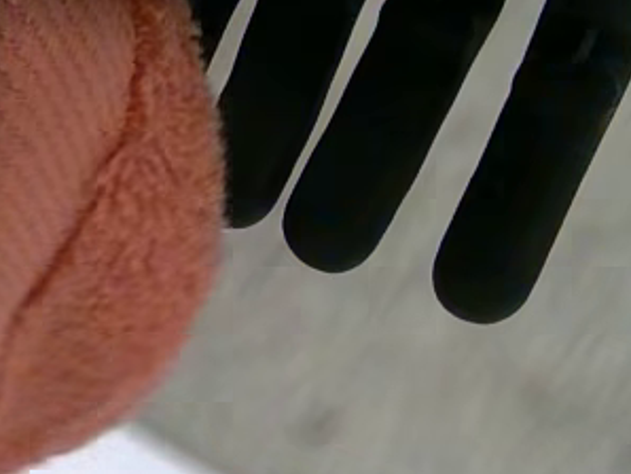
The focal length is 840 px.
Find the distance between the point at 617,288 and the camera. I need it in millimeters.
498mm
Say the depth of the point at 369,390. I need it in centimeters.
54.1cm
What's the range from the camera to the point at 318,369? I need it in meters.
0.547m
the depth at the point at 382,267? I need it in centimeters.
52.5cm
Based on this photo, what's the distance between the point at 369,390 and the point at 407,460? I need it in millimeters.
53mm
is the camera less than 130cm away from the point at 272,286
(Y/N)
Y
